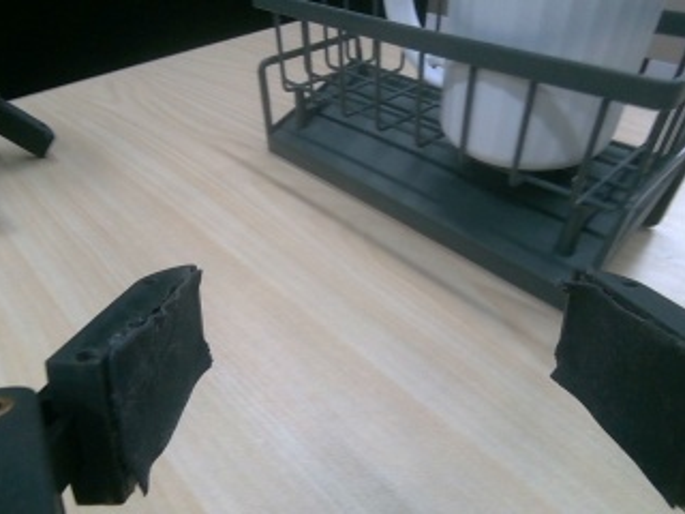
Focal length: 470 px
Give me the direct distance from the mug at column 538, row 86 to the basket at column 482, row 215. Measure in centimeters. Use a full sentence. The estimated distance from the basket at column 482, row 215 to the mug at column 538, row 86 is 7 centimeters.
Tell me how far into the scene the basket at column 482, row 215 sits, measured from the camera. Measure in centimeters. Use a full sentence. The photo places the basket at column 482, row 215 at a depth of 24 centimeters.
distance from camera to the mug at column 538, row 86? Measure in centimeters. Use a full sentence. The estimated depth of the mug at column 538, row 86 from the camera is 18 centimeters.
